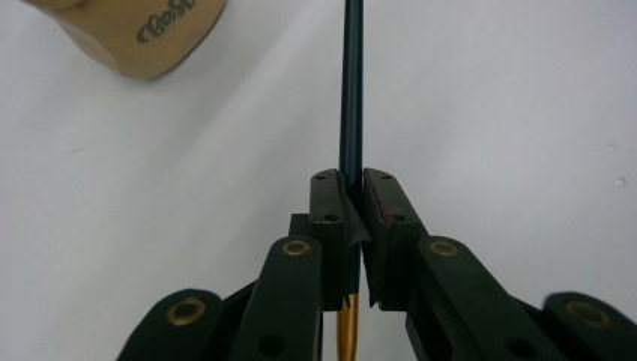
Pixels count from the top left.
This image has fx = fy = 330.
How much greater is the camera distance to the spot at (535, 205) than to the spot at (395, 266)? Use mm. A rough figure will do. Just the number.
77
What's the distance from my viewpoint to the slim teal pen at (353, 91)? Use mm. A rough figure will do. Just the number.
90
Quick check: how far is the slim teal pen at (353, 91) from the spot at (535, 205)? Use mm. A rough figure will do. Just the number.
113
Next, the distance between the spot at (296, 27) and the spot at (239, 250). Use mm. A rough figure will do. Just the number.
120
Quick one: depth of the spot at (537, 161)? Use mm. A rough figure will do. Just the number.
150
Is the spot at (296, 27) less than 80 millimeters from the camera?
no
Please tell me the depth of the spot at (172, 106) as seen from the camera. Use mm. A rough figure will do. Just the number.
178
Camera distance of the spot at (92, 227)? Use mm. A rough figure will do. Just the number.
178
